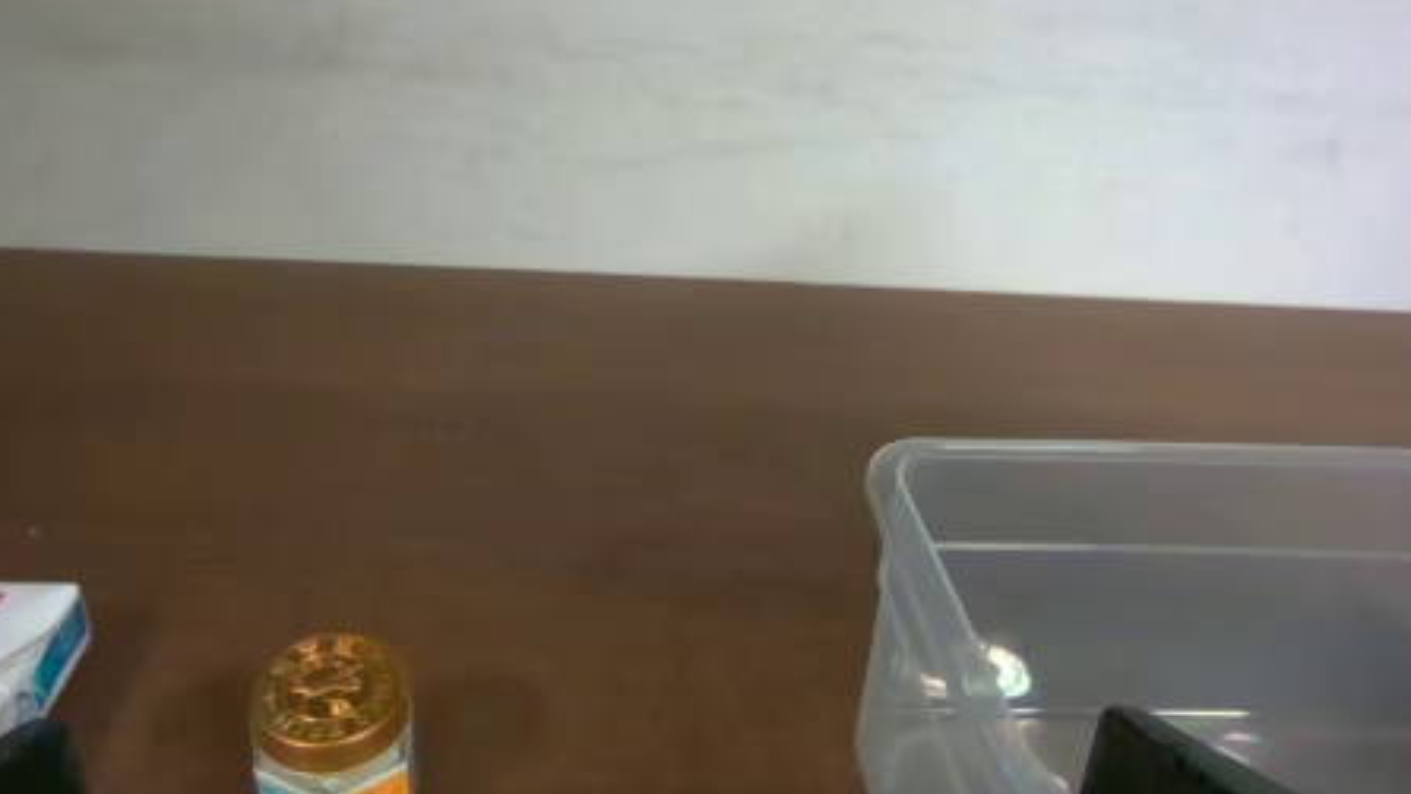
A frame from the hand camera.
In which direction, left or right, would the container seen at (1333, 599) need to slide to be horizontally centred in this wrist-camera image? Answer in JSON. Answer: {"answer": "left"}
Which way along the image's horizontal axis does the gold lid need to go to meet the container seen at (1333, 599)? Reply with left or right. Answer in JSON. Answer: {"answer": "right"}
Considering only width, is the gold lid narrow enough to pass between fingers opened to 8.7 cm? Answer in JSON. Answer: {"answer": true}
